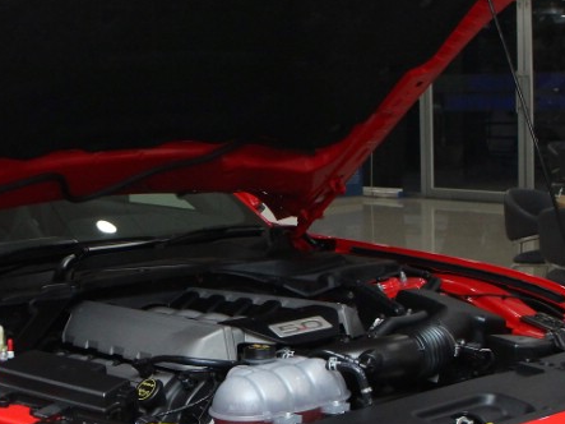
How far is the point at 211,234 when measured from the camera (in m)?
3.13

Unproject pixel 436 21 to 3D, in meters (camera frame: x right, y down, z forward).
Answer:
(0.36, -0.44, 2.82)

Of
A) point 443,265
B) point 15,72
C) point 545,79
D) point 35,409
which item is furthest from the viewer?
point 545,79

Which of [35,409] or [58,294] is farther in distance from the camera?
[58,294]

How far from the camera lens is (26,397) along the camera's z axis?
2.07 meters

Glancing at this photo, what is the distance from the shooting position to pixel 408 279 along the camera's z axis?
3039 mm

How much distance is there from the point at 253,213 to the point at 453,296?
772mm

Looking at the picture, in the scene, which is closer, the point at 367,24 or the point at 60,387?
the point at 60,387

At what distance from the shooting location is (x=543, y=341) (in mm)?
2487

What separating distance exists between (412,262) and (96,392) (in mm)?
1303

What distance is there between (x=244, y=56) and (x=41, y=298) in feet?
2.41

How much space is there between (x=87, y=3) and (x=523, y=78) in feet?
40.1

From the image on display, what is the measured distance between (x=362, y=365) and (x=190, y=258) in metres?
0.81

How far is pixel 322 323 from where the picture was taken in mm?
2546

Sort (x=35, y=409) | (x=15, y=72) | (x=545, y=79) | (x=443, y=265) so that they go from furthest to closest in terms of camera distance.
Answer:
(x=545, y=79) → (x=443, y=265) → (x=15, y=72) → (x=35, y=409)

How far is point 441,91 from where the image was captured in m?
15.1

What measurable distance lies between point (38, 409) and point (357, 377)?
616mm

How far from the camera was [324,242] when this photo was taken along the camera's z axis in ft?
11.4

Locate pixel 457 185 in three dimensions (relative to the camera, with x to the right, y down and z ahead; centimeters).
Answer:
(213, -30, 1469)

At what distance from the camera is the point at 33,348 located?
2547mm

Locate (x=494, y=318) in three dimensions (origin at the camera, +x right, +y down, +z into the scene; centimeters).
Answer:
(46, 24, 261)

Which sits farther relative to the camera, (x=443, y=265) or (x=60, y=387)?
(x=443, y=265)

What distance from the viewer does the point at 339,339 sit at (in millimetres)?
2548
